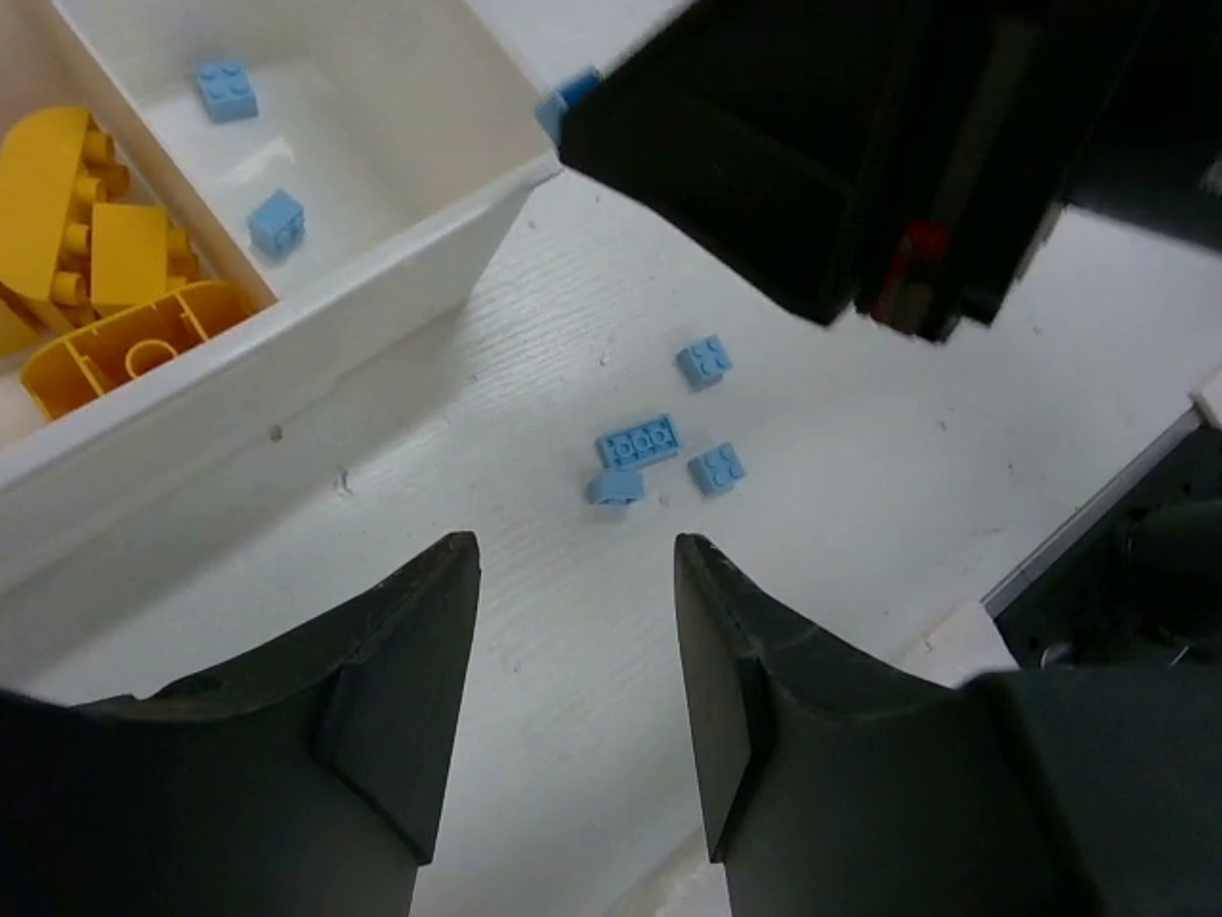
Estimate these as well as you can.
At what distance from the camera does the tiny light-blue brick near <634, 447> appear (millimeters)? Around 293 millimeters
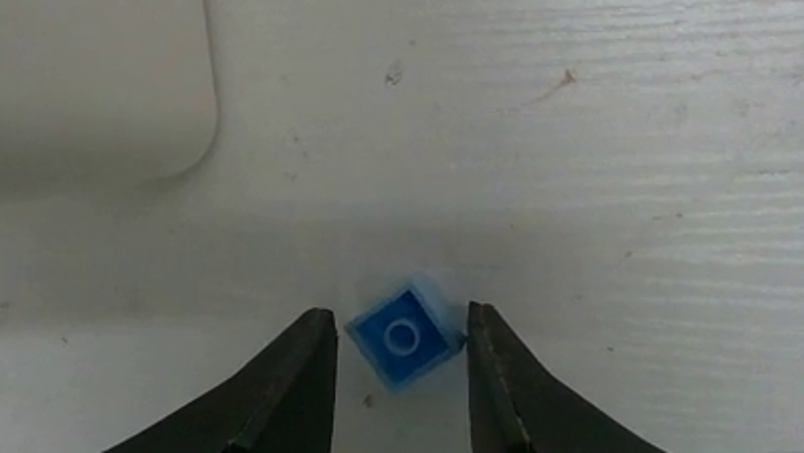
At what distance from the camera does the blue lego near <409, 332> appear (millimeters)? Around 154 millimeters
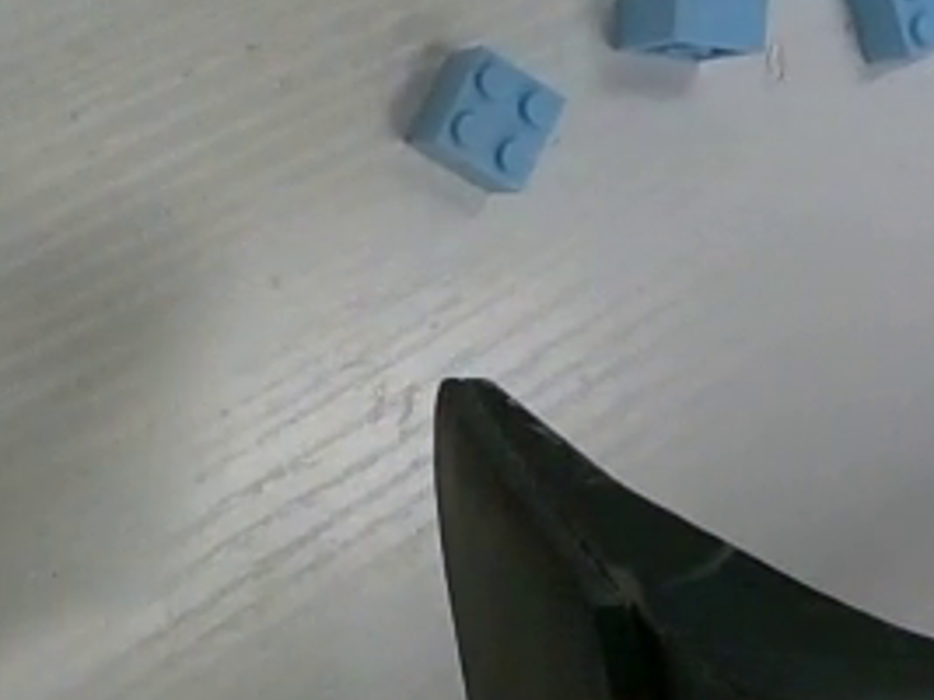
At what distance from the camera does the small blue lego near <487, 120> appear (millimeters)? Around 197 millimeters
